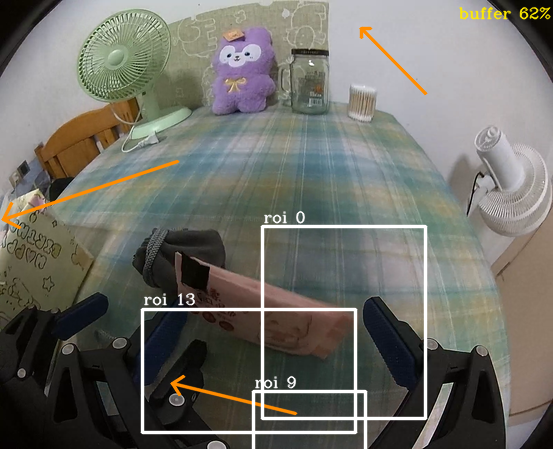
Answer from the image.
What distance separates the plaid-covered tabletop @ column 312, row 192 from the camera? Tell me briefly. Roughly 20.1 cm from the viewpoint.
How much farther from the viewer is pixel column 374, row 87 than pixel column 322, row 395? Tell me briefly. Estimated 28.1 cm.
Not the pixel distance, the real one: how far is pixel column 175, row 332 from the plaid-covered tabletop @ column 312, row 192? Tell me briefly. Looks like 16.6 cm.
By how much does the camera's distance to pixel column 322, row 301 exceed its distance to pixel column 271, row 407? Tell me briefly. I'd say 4.1 cm.
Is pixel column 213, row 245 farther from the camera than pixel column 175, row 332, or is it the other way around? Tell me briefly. Pixel column 213, row 245 is the more distant one.
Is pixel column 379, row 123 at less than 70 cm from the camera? Yes
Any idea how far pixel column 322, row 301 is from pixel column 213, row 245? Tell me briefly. It comes to 8.1 cm.
